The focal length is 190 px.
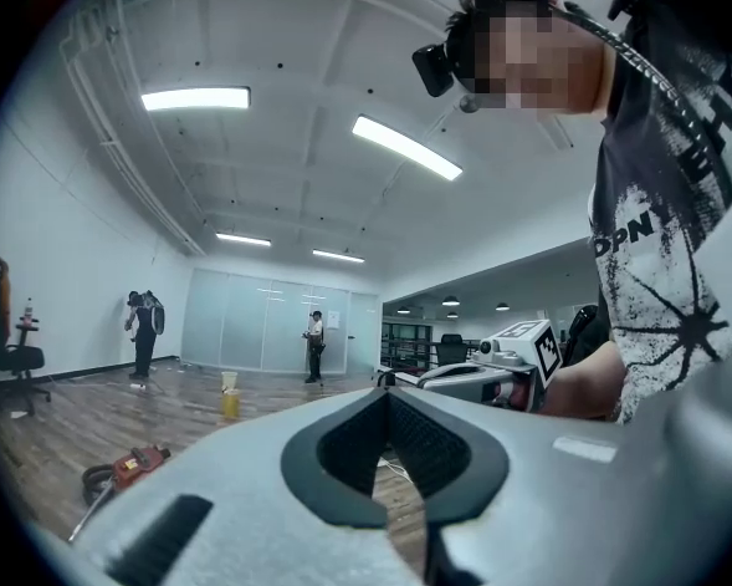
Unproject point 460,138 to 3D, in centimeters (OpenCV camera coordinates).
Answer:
(124.6, -213.7, 197.2)

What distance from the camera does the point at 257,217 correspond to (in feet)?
13.34

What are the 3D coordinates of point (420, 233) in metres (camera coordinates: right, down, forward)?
(1.279, -1.424, 4.228)

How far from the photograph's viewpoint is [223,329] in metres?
4.22

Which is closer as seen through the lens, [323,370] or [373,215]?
[373,215]

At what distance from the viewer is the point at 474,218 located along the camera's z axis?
284.4 centimetres

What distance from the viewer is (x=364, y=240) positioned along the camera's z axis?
4994mm

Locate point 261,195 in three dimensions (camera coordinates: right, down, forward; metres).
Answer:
(-2.220, -2.042, 3.502)

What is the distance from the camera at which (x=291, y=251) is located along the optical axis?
5.35m

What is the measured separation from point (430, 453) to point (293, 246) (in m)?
5.94

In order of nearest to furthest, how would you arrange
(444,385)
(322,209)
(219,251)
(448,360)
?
(444,385) < (448,360) < (322,209) < (219,251)

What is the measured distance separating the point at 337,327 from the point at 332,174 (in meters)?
3.85

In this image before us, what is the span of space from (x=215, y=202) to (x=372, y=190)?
3610mm

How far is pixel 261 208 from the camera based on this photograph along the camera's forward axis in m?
3.90

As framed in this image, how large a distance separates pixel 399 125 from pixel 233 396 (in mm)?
4048

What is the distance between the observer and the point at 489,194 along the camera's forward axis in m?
2.51

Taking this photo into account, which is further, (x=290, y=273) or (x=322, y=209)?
(x=290, y=273)

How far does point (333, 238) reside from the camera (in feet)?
16.44

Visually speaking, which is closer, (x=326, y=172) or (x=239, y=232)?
(x=326, y=172)

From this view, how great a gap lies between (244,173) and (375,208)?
2667mm

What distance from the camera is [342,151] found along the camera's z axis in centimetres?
254.1

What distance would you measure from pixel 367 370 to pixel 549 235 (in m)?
5.20

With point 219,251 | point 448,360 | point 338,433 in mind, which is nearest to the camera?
point 338,433
